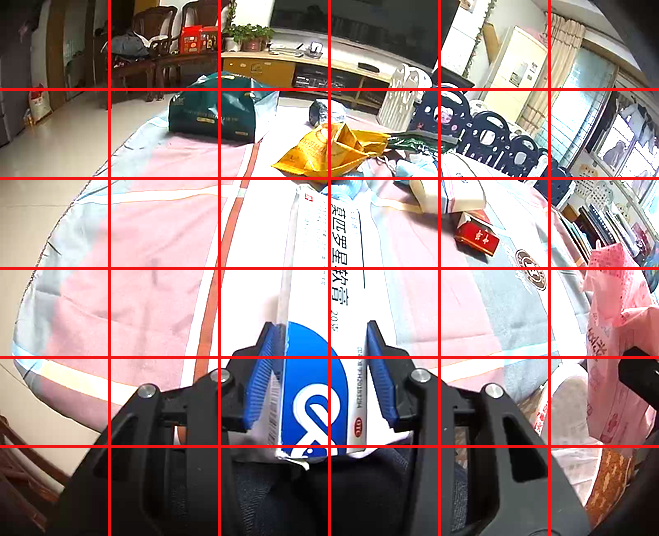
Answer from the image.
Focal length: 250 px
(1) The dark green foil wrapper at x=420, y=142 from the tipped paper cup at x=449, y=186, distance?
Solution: 12.4 centimeters.
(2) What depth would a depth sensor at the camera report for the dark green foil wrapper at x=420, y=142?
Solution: 34.8 centimeters.
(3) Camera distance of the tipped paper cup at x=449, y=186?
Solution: 27.2 centimeters.
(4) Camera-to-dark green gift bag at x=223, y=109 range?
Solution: 28.8 centimeters.
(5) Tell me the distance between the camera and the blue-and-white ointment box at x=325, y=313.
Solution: 10.8 centimeters.
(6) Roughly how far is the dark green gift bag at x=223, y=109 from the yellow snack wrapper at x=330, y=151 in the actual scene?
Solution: 17.9 centimeters.
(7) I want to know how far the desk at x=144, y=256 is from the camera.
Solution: 18.2 centimeters.
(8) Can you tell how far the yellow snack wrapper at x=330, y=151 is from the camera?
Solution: 25.1 centimeters.
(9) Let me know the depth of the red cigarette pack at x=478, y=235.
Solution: 26.9 centimeters.
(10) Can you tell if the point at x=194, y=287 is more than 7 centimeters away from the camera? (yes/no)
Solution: Yes.
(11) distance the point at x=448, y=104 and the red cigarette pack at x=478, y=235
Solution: 139.3 centimeters.
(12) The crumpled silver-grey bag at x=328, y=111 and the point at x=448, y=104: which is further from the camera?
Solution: The point at x=448, y=104.
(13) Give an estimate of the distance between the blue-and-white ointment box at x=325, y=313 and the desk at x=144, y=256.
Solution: 17.4 centimeters.
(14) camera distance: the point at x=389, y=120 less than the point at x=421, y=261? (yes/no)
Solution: No.
